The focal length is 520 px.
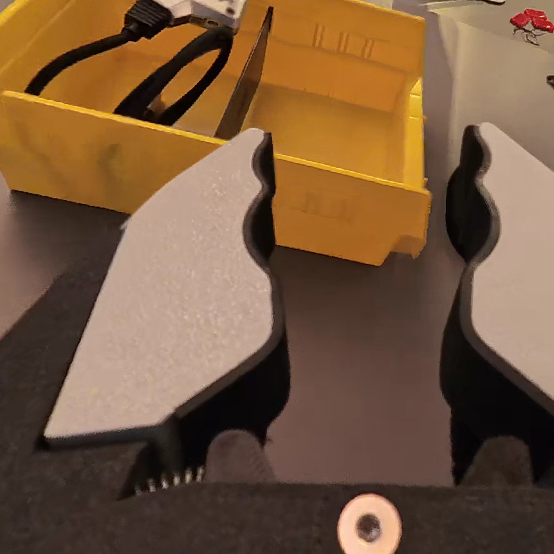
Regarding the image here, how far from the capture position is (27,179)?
37.1 cm

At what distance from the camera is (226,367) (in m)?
0.075

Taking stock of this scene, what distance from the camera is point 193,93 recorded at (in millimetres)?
388

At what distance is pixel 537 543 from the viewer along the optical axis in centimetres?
5.1

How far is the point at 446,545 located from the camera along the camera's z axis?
5.3 centimetres

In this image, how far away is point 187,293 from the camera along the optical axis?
8.5 centimetres

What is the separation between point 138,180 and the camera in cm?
34.6

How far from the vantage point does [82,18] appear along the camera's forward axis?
413mm

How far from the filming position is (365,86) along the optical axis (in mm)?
465
